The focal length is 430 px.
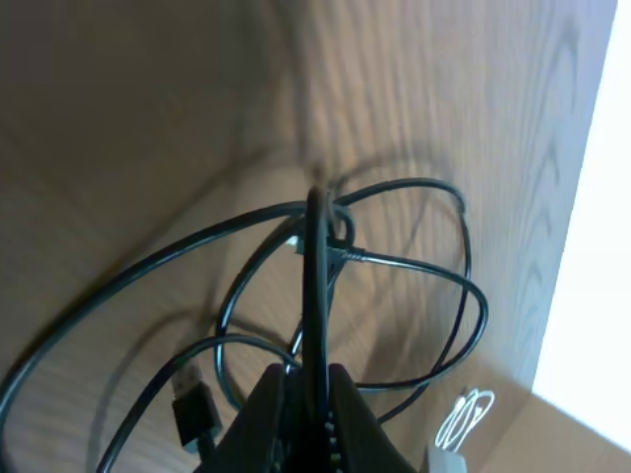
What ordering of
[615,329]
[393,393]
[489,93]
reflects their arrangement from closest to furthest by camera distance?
[489,93] → [393,393] → [615,329]

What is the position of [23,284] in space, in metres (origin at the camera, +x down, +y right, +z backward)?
(0.014, -0.085, -0.121)

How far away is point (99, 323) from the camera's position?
0.143 metres

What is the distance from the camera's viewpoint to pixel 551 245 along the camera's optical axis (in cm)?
57.0

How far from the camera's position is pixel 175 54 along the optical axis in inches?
4.90

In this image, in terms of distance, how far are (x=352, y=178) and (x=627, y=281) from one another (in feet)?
1.889

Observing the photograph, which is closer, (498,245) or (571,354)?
(498,245)

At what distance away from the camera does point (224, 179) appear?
0.156 metres

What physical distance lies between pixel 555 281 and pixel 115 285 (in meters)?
0.729

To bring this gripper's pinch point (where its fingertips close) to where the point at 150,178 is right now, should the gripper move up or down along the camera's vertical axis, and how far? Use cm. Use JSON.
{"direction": "up", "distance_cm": 5.2}

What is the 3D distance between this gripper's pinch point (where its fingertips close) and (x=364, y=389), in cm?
24.1

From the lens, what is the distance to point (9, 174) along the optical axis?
0.107 metres

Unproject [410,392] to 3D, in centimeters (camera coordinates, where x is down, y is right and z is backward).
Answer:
(14.9, 9.1, -41.1)

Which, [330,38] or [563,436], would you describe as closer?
[330,38]

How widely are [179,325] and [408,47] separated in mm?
159

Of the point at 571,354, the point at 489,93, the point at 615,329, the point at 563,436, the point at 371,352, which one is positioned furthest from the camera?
the point at 563,436

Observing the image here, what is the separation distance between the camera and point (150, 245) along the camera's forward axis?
0.145 m

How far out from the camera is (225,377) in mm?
198

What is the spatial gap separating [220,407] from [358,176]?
133mm

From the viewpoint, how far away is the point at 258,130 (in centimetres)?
15.7

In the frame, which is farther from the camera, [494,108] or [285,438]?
[494,108]

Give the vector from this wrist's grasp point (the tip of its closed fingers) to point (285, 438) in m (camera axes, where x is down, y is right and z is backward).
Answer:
(0.002, -0.002, 0.020)

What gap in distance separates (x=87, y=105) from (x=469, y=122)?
8.85 inches

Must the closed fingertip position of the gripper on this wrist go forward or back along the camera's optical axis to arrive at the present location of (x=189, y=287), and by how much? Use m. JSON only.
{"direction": "forward", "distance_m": 0.069}

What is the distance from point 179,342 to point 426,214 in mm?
175

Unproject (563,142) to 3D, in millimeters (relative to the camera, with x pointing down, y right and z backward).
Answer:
(-92, 242, -420)

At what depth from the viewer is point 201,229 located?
0.157 metres
